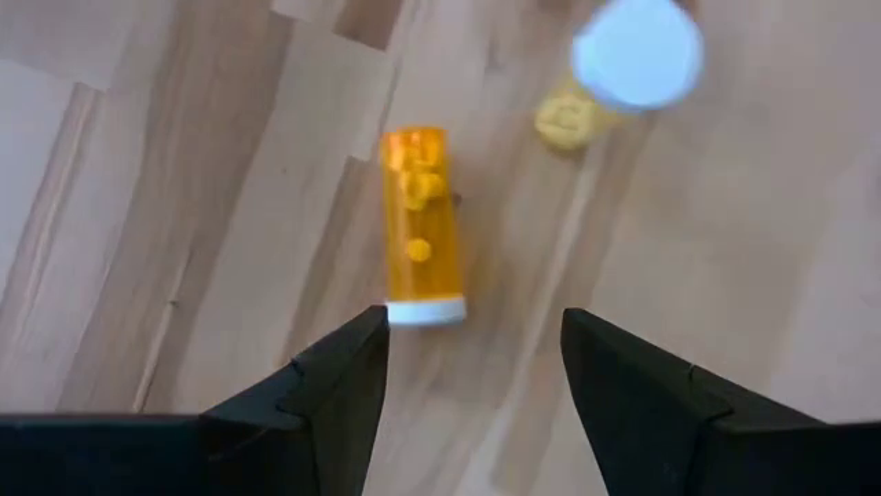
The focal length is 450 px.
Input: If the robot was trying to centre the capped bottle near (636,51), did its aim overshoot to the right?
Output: no
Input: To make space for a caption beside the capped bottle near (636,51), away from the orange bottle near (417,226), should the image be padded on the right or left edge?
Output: right
